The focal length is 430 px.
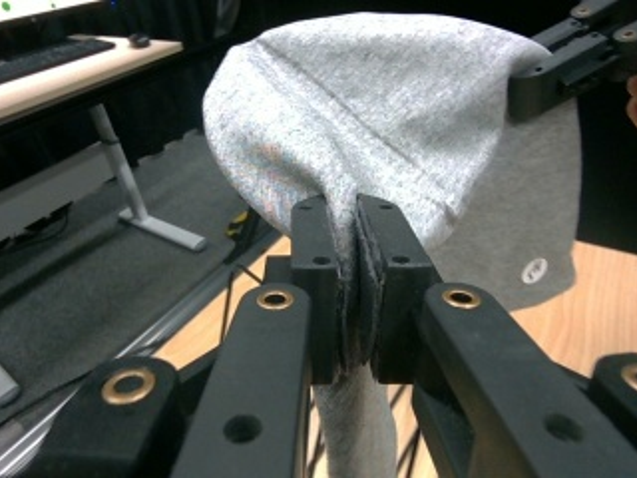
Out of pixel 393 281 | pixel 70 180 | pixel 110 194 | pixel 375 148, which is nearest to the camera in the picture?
pixel 393 281

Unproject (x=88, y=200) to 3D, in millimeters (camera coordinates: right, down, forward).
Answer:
(-1118, -189, 2058)

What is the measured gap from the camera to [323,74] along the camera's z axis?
17.3cm

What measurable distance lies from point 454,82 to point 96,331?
145.8 cm

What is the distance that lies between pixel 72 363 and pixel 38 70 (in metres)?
0.838

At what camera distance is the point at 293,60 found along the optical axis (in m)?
0.170

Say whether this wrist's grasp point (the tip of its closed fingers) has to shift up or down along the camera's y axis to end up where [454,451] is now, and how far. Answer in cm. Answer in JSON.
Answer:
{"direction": "down", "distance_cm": 2.8}

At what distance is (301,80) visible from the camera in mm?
170

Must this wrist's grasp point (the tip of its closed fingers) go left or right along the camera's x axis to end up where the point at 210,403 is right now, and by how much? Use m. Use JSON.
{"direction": "left", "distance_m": 0.022}

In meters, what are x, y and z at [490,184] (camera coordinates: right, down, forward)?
(0.078, -0.025, 0.198)

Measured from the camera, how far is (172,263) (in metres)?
1.610

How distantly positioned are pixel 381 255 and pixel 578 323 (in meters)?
0.460

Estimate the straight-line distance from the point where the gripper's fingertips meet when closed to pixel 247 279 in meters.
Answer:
0.454

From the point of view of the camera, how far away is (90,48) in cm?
125.6

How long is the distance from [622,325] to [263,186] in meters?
0.463

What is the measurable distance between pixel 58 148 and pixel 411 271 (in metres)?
2.023

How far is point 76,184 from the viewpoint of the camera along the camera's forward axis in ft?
5.108

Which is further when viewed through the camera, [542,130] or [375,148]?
[542,130]

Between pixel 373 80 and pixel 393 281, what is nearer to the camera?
pixel 393 281

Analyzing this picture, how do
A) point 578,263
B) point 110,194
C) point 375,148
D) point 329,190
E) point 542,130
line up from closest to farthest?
point 329,190 < point 375,148 < point 542,130 < point 578,263 < point 110,194

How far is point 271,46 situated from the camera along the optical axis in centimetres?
16.8

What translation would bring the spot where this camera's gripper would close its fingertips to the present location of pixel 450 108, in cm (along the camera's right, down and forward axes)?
(4.6, -6.0, 6.4)

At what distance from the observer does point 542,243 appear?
22.4 cm

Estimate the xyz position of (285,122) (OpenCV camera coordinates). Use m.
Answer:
(-0.011, -0.040, 0.146)

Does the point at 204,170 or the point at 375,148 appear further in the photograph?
the point at 204,170

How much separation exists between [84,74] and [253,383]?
1.237 meters

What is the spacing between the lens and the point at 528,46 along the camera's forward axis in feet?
0.584
